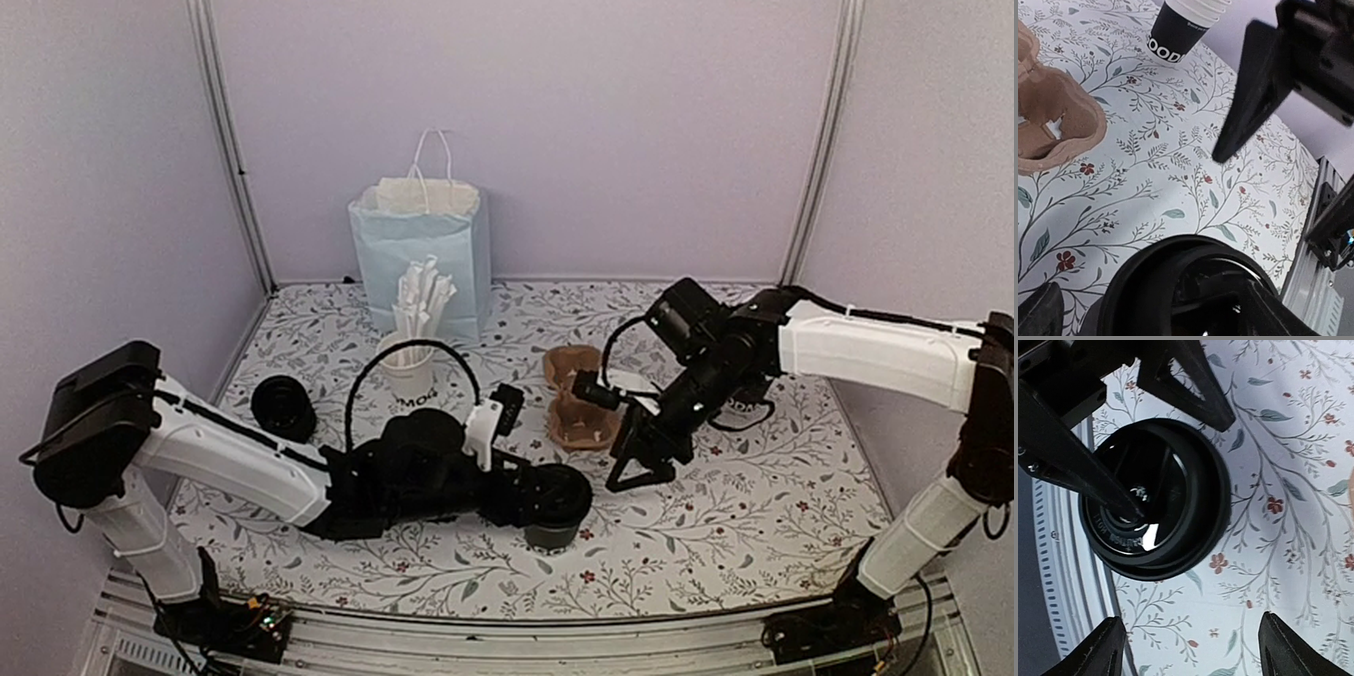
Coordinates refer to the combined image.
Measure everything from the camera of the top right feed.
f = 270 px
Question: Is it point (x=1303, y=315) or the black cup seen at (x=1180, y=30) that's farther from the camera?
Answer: the black cup seen at (x=1180, y=30)

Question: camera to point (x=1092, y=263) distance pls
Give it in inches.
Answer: 7.5 in

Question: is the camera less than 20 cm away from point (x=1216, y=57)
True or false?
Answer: false

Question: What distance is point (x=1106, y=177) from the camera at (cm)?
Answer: 24.1 cm

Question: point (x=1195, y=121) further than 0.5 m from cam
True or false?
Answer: false

